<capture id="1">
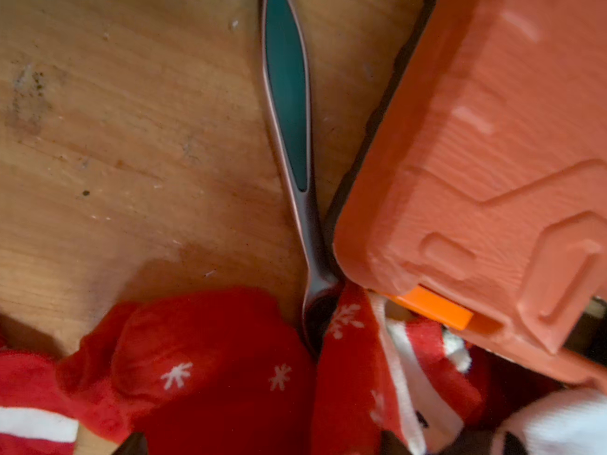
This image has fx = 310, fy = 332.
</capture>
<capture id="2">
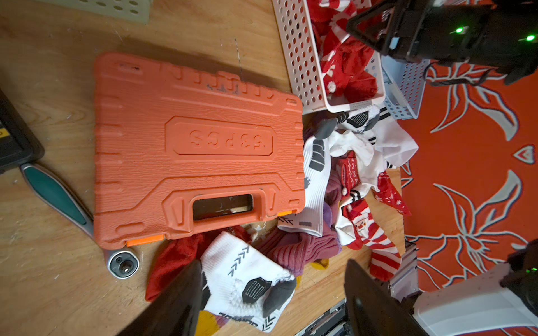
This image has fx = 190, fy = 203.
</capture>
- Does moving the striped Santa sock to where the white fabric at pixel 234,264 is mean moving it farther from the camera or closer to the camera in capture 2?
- Closer.
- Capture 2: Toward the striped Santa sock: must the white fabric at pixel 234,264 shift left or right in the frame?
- Right.
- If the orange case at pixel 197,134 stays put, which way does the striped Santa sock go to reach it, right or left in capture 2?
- Left.
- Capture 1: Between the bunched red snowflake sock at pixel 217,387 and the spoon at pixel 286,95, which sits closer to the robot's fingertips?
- The bunched red snowflake sock.
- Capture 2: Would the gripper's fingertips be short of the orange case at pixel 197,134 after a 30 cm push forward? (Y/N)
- N.
